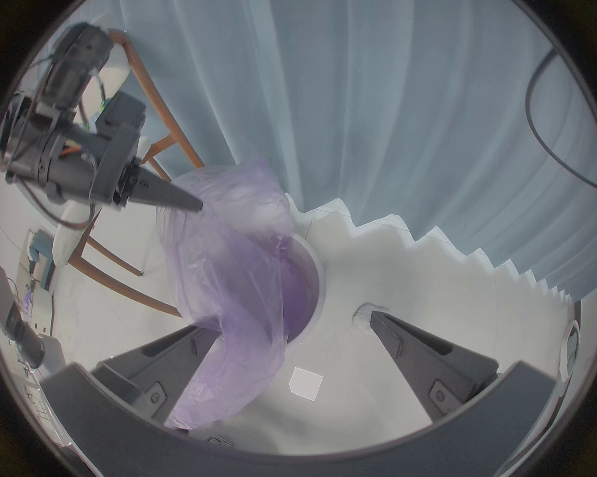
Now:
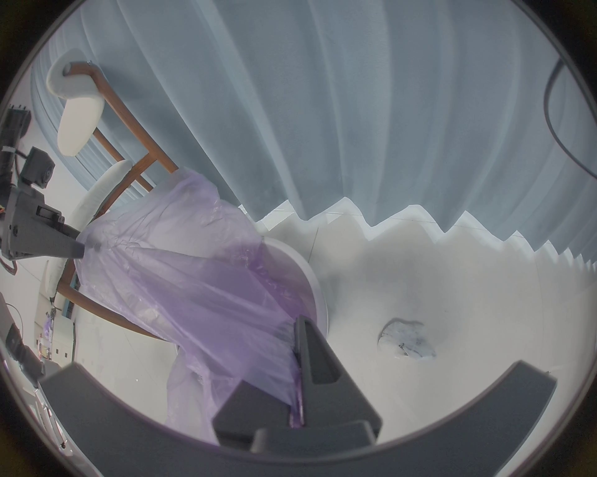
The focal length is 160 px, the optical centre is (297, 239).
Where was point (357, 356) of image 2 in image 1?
[335, 329]
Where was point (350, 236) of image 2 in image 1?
[338, 232]
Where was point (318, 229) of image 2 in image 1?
[312, 222]
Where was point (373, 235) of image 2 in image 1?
[356, 234]
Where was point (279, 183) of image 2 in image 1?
[285, 178]
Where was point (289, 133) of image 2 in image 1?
[307, 142]
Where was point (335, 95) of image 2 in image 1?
[349, 118]
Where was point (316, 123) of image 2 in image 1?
[329, 138]
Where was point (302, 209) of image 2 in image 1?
[301, 203]
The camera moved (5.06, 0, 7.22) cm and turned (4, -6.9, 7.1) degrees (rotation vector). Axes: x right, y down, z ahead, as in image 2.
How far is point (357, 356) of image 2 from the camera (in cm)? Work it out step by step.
Match in image 1: (335, 329)
Lens distortion: too large to triangulate
Depth ≈ 28.7 cm
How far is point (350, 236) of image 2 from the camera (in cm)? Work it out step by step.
Match in image 1: (338, 232)
Lens distortion: small
Corrected for the turn = (338, 232) rotated by (-4, 6.9, -7.1) degrees = (359, 237)
Disparity in x = 359 - 350 = 9 px, too small to triangulate
Depth ≈ 44.9 cm
